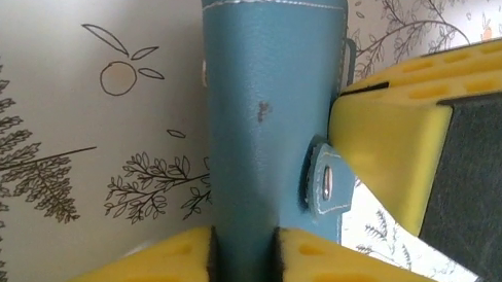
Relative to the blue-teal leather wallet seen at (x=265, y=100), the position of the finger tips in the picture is lower.
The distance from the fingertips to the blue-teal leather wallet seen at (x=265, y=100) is 4 centimeters.
